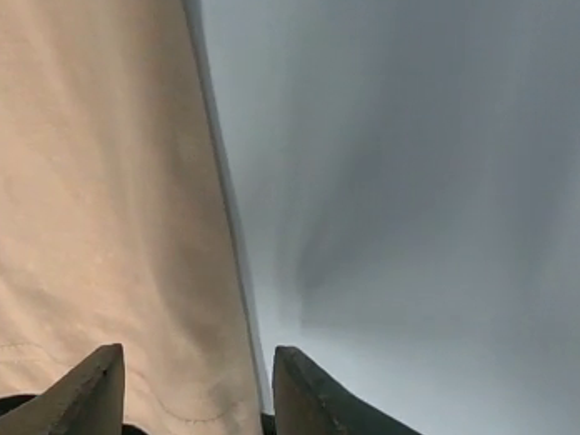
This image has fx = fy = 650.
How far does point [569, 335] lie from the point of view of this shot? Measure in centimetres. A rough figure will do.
about 14 centimetres
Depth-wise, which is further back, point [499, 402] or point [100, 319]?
point [100, 319]
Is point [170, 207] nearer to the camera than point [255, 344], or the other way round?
point [170, 207]
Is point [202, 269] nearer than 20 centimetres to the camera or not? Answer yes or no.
yes
